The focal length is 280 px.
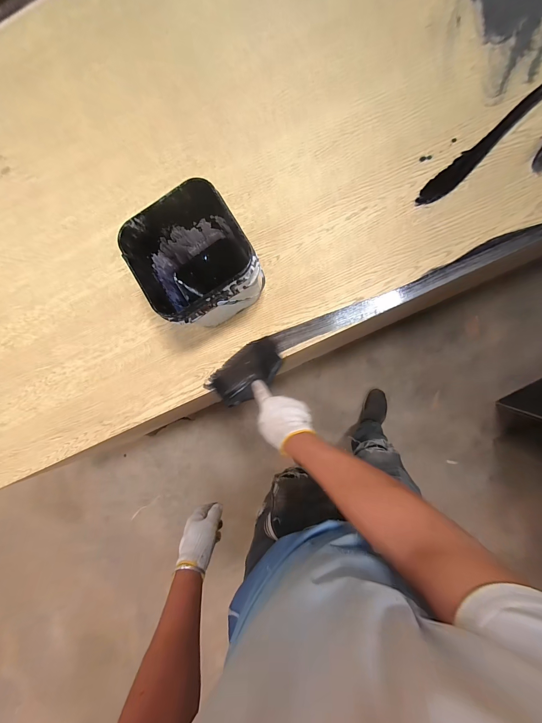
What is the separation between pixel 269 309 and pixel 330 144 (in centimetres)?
40.9

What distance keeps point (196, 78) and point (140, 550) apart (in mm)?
1852

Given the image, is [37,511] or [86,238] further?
[37,511]

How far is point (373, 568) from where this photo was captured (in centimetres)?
35.7

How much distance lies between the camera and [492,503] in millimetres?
1155

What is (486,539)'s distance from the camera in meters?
1.138

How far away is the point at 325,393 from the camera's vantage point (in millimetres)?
1231

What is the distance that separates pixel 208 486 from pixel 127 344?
874 mm

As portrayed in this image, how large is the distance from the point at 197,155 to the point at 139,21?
0.412m

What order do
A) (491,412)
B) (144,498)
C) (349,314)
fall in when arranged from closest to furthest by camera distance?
1. (349,314)
2. (491,412)
3. (144,498)

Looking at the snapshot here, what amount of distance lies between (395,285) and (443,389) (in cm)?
81.0

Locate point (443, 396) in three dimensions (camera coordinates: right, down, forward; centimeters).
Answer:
(74.2, 14.9, 122.4)

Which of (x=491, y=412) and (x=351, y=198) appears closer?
(x=351, y=198)

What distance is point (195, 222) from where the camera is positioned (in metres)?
0.595

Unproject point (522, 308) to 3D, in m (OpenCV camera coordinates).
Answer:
(0.990, -0.210, 1.118)

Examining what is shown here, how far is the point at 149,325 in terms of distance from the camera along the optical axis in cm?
70.7

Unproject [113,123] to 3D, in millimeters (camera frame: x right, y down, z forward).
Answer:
(-417, -628, 750)

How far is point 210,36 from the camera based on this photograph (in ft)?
2.400

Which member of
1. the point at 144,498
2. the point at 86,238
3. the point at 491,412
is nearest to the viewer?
the point at 86,238

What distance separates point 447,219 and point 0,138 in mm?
1188

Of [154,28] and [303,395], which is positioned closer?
[154,28]

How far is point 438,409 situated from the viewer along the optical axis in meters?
1.225

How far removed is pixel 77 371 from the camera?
0.726m
